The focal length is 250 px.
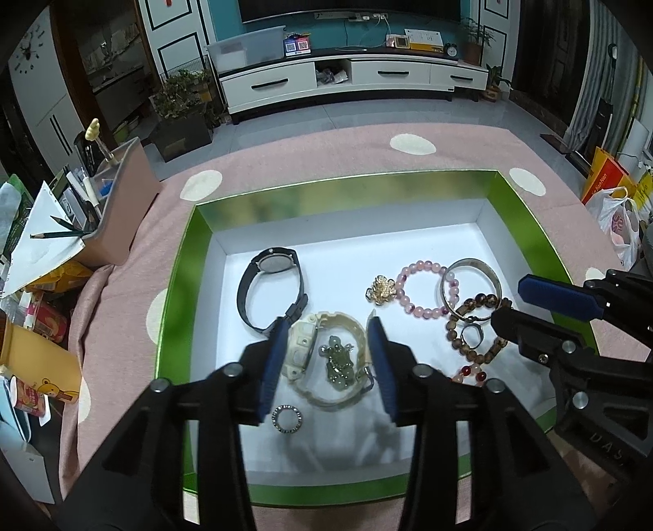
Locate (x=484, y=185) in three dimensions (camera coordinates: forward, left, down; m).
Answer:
(0.197, -0.150, -0.070)

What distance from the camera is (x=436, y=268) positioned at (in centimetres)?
21.1

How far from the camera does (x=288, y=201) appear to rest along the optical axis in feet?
0.65

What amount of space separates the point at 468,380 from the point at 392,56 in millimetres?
1824

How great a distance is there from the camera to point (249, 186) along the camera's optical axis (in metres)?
0.31

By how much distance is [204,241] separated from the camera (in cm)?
19.5

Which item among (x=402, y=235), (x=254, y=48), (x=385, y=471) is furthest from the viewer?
(x=254, y=48)

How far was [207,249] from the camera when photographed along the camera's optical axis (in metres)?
0.20

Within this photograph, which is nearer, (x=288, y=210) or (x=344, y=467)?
(x=344, y=467)

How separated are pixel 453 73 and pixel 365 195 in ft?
6.56

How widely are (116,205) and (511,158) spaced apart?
2.018ft

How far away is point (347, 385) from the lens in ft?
0.51

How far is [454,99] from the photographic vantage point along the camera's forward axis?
1.59 m

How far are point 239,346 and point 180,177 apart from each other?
0.32 m

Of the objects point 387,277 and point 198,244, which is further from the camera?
point 387,277

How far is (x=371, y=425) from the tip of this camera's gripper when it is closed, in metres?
0.09

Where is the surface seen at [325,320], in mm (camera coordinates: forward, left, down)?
(172, 1, 43)

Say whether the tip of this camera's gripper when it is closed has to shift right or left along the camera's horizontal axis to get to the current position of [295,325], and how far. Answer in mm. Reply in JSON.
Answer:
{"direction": "left", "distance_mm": 20}

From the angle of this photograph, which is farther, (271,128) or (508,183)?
(271,128)

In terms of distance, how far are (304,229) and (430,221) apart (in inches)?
4.89

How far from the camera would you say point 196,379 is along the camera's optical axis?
5.68 inches

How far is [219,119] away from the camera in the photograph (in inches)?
57.57

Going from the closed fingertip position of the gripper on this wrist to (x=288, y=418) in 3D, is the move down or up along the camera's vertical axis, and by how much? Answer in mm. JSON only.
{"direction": "down", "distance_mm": 80}

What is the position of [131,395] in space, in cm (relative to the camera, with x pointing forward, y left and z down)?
(15.9, 18.9, 13.1)

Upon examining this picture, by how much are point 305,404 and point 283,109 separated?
177.0cm

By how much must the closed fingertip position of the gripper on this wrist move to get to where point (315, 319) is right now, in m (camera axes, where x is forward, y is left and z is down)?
(0.033, 0.007, 0.006)

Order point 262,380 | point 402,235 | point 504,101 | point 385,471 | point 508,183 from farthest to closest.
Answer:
point 504,101 → point 402,235 → point 508,183 → point 385,471 → point 262,380
